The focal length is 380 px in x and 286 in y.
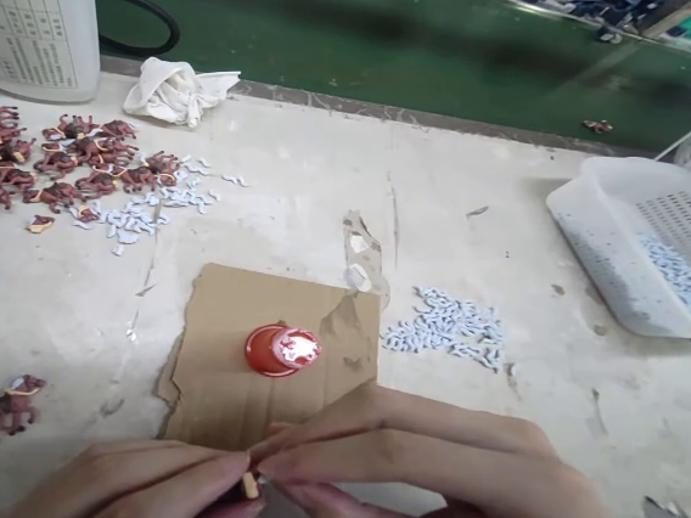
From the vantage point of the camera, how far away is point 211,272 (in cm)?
23.1

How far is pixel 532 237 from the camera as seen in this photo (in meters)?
0.403

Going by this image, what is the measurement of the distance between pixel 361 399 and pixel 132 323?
13.4 centimetres

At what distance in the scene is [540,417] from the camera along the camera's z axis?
0.309m

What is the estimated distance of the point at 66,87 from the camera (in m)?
0.202

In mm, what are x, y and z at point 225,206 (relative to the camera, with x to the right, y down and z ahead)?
(-85, -49, 255)

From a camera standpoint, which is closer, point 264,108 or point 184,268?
point 184,268

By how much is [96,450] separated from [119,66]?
0.336 m

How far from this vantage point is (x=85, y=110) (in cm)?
22.0

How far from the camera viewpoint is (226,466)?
12.9 centimetres

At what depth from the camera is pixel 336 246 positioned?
0.950 ft

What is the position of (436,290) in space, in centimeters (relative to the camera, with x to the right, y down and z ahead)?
(6.2, 3.0, 31.3)

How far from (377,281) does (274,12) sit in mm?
400

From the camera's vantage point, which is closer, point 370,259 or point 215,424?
point 215,424

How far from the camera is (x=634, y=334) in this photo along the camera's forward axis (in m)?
0.404

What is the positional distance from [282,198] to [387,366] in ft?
0.554

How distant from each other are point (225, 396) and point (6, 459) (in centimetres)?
10.7

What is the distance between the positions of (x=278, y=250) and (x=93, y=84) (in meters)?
0.206

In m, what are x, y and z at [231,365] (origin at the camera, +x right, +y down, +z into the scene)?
(-0.065, 0.080, 0.211)

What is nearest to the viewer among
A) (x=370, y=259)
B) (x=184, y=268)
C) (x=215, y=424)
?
(x=215, y=424)

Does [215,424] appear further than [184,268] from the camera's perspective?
No

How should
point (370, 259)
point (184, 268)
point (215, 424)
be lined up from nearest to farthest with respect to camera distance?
1. point (215, 424)
2. point (184, 268)
3. point (370, 259)

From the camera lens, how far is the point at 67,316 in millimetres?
178
